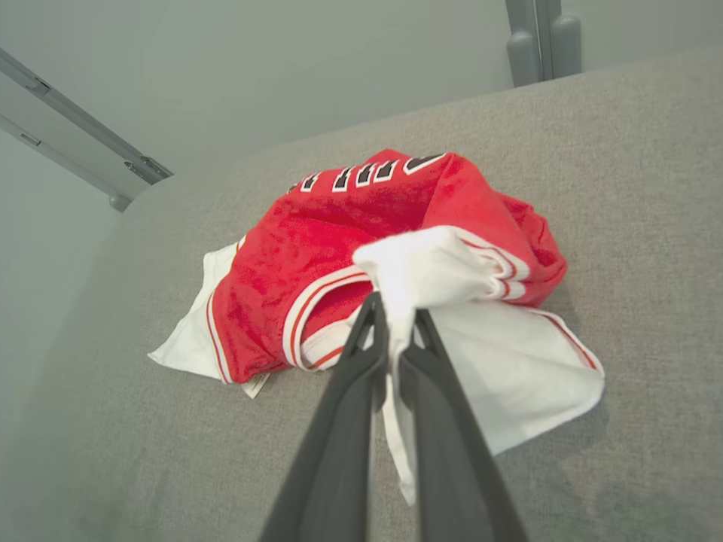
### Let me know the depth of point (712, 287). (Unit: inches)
7.2 in.

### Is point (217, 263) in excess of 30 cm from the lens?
Yes.

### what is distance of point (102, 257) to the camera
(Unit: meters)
0.571 m.

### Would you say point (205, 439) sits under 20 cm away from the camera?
No.

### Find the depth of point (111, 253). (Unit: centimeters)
55.9 cm.

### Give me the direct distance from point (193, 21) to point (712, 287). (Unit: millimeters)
800 mm.

